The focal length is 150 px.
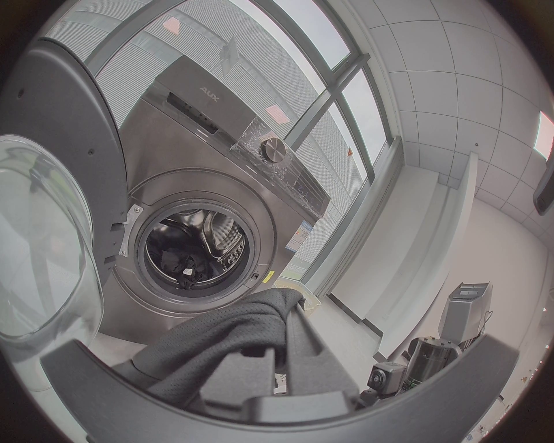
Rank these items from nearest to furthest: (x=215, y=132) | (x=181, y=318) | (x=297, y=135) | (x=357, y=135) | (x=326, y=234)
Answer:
(x=215, y=132), (x=181, y=318), (x=297, y=135), (x=357, y=135), (x=326, y=234)

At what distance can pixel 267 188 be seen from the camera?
0.37m

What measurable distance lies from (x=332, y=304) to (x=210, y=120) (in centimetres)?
261.7

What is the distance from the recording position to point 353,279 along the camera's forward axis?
7.336 ft

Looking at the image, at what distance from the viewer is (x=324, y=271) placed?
1.98 m

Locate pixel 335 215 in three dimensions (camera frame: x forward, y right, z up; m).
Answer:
(2.021, 0.813, 0.076)

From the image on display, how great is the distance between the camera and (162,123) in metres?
0.20

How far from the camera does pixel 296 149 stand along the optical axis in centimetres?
108.9

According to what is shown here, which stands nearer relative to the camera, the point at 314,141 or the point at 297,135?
the point at 297,135

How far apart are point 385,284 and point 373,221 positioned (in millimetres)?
1037

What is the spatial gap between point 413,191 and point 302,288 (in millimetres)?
2635

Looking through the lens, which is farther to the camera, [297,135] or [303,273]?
[303,273]

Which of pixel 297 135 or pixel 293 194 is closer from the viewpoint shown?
pixel 293 194

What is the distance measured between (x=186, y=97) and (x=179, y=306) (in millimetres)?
540

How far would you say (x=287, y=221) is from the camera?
450 millimetres

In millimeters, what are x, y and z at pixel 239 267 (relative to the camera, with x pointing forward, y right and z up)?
(469, -124, -151)

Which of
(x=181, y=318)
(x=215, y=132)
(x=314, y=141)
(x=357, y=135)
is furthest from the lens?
(x=357, y=135)

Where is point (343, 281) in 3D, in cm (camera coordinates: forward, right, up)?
(231.6, 113.3, -102.9)

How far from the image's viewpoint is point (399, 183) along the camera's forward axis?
2238 mm

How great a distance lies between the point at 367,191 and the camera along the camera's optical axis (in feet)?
6.71

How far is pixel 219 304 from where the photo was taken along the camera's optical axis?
1.478 feet

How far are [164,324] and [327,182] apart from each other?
178.3 cm

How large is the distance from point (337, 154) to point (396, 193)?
1.63 m
